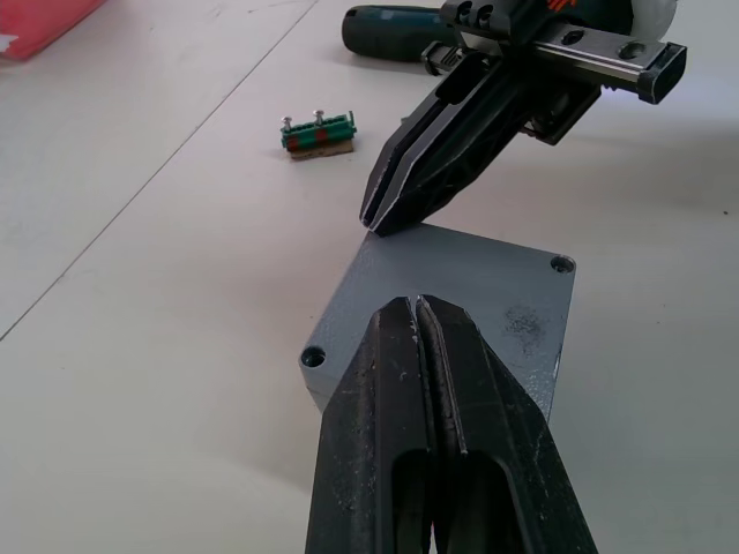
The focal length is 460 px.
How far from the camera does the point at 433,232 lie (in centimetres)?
16.0

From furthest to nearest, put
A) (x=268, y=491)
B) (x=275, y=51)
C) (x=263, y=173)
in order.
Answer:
(x=275, y=51) > (x=263, y=173) > (x=268, y=491)

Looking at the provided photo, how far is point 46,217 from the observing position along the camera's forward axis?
11.65 inches

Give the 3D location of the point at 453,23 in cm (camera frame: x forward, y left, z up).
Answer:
(16.3, -3.0, 9.0)

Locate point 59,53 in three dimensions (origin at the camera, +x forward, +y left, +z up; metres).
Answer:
(0.444, 0.305, 0.217)

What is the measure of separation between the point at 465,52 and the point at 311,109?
0.187 m

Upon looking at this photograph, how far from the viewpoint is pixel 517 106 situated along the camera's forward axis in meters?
0.157

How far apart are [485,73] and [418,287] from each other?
8.6 centimetres

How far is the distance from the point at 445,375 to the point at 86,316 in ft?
0.783

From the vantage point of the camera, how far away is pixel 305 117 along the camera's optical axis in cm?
33.0

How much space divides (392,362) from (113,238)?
26.4cm

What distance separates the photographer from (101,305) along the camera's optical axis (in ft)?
0.803

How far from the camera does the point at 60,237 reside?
0.283m

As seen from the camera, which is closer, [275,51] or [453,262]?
[453,262]

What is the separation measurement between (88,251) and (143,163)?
3.19 inches

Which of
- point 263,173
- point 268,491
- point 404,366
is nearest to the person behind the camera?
point 404,366

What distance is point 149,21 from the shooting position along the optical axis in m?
0.471

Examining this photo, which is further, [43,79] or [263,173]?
[43,79]

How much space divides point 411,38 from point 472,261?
25.7cm

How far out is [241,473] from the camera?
0.181 metres

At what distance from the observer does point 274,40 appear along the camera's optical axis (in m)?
0.412

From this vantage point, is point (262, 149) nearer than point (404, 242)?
No

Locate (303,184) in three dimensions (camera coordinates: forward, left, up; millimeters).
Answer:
(286, 41, 57)
